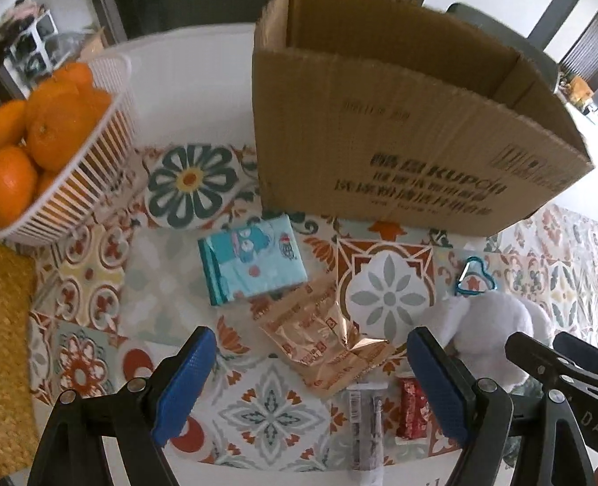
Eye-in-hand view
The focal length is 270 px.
Operator: Distance of the cardboard box @ (403, 133) from the lens in inches? No need to be exact.
Robot: 5 in.
Operator: Distance of the spot at (135, 174) from the lens in inches? No need to be exact.
Robot: 10 in.
Operator: Distance of the spot at (370, 356) from the lens in inches? No need to be exact.
Robot: 7 in.
